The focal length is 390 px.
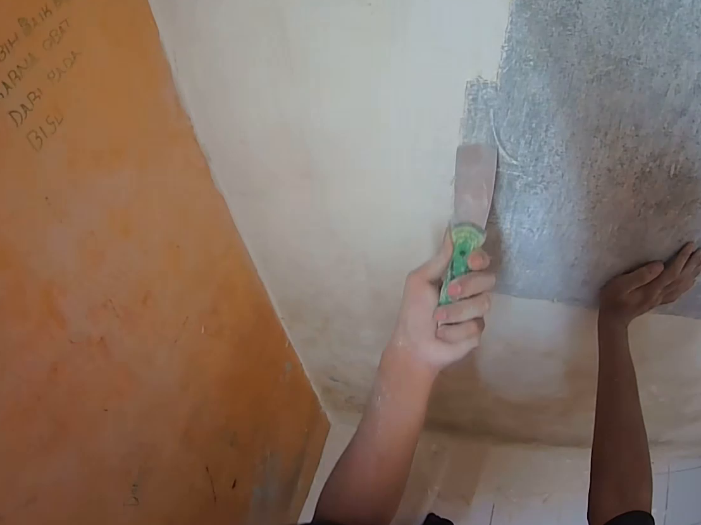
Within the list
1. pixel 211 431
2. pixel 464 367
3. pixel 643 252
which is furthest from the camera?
pixel 464 367

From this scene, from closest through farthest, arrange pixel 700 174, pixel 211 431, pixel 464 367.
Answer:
1. pixel 700 174
2. pixel 211 431
3. pixel 464 367

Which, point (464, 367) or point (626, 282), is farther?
point (464, 367)

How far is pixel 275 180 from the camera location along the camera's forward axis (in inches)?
17.95

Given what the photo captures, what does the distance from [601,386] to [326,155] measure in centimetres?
45.3

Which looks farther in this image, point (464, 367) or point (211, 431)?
point (464, 367)

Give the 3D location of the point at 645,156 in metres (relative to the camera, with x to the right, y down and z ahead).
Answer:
(0.288, -0.096, 0.286)

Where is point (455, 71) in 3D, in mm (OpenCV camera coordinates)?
(90, -159, 290)

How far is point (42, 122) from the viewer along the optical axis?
8.62 inches

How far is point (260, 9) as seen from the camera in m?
0.281

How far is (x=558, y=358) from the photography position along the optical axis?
0.680m

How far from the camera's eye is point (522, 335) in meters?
0.631

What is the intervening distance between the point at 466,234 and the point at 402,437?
20.9 cm

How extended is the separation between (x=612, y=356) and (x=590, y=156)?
276mm

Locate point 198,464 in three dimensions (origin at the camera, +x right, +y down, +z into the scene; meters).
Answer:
(-0.242, 0.335, 0.540)

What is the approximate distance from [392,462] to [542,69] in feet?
1.290

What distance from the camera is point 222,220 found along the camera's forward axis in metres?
0.525

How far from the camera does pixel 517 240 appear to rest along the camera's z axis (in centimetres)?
43.6

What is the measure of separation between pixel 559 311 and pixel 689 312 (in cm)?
23.2

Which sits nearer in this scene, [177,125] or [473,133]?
[473,133]

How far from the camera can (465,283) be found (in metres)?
0.337

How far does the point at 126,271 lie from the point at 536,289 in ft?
1.677

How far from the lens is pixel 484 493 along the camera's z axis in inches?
51.30
